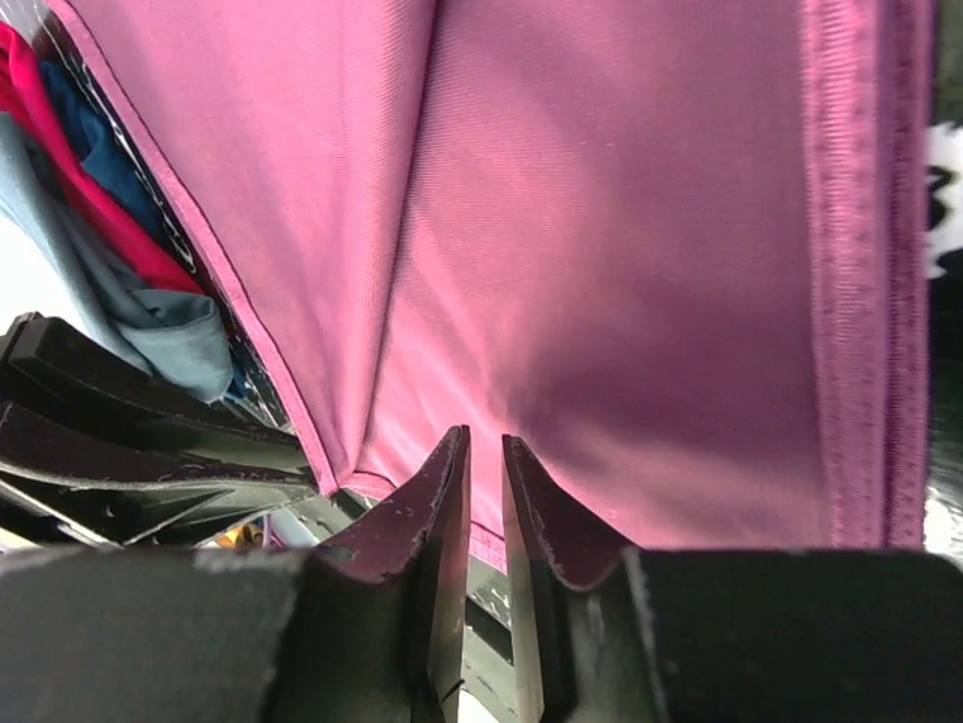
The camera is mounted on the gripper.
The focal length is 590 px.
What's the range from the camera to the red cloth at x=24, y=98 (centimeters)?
28.8 centimeters
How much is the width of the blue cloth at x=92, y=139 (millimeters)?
20 millimeters
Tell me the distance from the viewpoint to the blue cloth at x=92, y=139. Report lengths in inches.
11.9 inches
